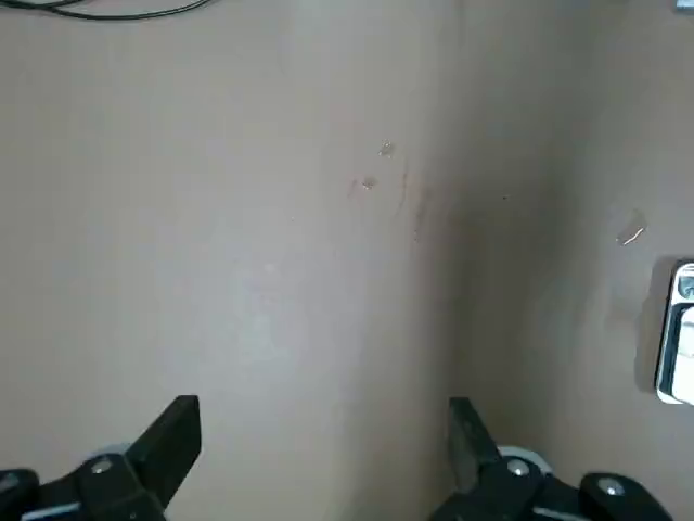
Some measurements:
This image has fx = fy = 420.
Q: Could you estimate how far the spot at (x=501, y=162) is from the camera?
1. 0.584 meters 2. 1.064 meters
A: 1.
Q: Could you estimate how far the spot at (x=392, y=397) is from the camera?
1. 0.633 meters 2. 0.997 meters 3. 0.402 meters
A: 1.
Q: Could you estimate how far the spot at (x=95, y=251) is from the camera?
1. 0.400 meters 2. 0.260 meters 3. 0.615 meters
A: 3.
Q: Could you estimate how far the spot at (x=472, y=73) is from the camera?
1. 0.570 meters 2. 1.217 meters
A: 1.
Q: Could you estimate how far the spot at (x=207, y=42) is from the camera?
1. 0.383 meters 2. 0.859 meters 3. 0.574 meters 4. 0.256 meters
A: 3.
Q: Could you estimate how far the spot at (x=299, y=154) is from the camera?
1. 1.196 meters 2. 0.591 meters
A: 2.
